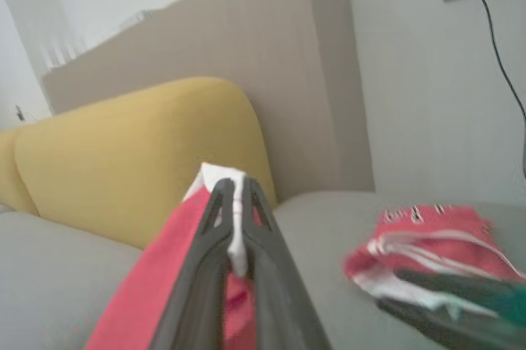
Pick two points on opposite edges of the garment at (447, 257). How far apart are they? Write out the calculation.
Real size ~ 15.9 cm
Edges: (356, 249), (511, 263)
Size in the image = sqrt((511 - 356)**2 + (263 - 249)**2) = 156 px
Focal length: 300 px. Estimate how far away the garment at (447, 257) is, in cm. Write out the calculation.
Distance = focal length * real size / size in the image = 300 * 15.9 / 156 = 30.6 cm
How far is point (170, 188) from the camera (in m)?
0.606
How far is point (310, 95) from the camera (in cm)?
68.2
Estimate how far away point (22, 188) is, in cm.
137.6
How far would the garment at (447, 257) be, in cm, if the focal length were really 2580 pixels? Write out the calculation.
Distance = focal length * real size / size in the image = 2580 * 15.9 / 156 = 263.0 cm
